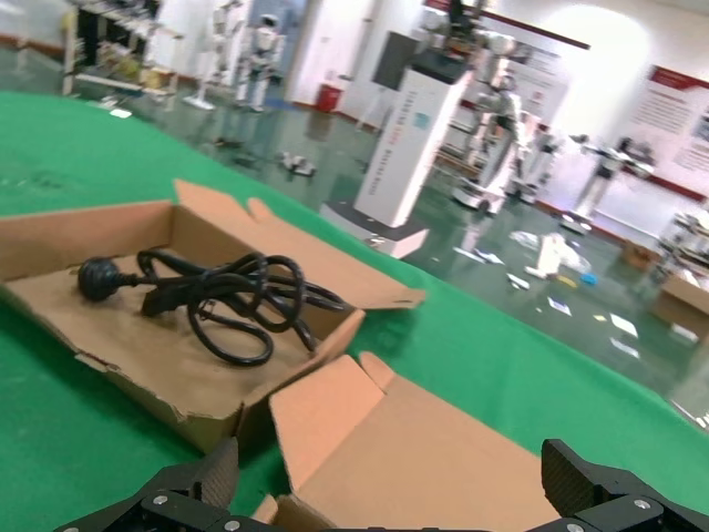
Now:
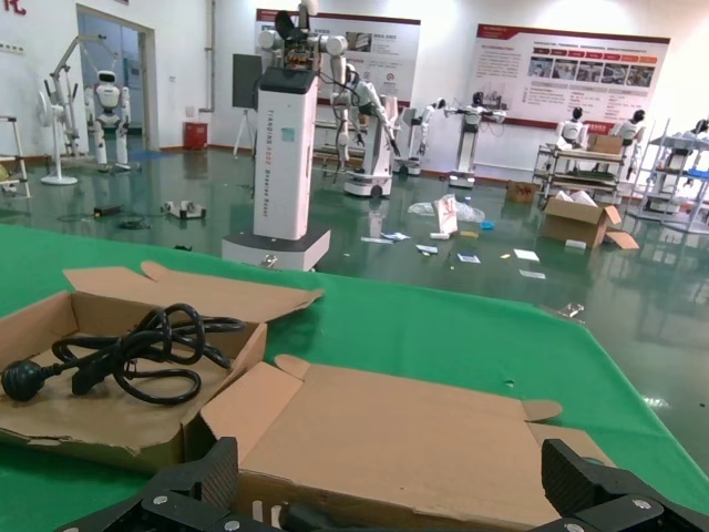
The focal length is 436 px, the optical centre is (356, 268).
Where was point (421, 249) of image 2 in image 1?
[511, 280]
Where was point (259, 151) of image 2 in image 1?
[387, 129]
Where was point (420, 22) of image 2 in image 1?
[589, 48]
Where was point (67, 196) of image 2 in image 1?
[199, 119]
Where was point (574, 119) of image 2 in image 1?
out of view
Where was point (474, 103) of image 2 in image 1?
[619, 148]
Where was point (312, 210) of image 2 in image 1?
[417, 203]
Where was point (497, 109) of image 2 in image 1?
[643, 161]
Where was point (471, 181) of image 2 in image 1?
[585, 227]
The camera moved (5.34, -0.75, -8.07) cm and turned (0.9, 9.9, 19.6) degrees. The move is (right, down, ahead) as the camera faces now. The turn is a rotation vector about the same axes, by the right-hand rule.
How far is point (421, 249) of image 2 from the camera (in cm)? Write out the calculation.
In image 1: (511, 280)
Lens distortion: small
Without the rotation = (511, 280) rotated by (-0.9, -9.9, -19.6) degrees = (428, 248)
Shift in x = 428 − 421 = 7 px, too small to triangulate
Estimated depth ≈ 368.2 cm
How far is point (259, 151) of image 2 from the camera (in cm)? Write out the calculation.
In image 1: (387, 129)
Lens distortion: small
Without the rotation = (387, 129) rotated by (-0.9, -9.9, -19.6) degrees = (265, 145)
Shift in x = 265 − 259 = 6 px, too small to triangulate
Estimated depth ≈ 250.9 cm
